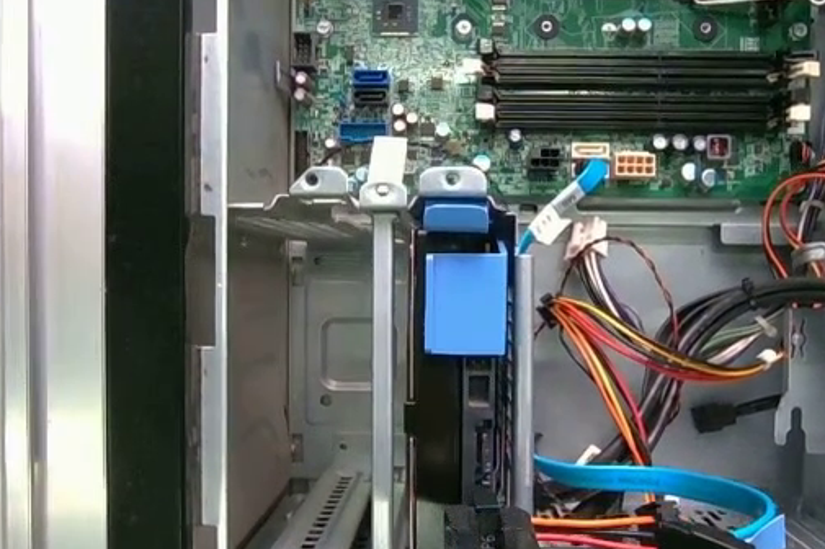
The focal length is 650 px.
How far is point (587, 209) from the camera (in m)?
0.312
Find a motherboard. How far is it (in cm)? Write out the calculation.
Position in the image: (520, 30)
Edge pixels: (294, 44), (811, 44)
Span in the image = 811 − 294 = 517 px
Physical span ≈ 24.2 cm
Depth = focal length × physical span / span in the image = 650 × 24.2 / 517 = 30.4 cm
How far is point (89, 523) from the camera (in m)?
0.331
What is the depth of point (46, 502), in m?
0.330
